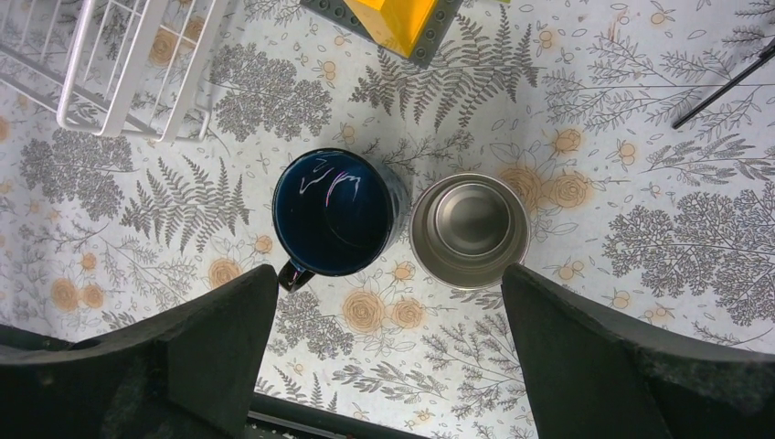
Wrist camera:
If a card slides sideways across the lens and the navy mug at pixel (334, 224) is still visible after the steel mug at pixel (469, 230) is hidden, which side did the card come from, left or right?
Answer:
Right.
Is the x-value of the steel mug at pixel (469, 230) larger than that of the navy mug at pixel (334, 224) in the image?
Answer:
Yes.
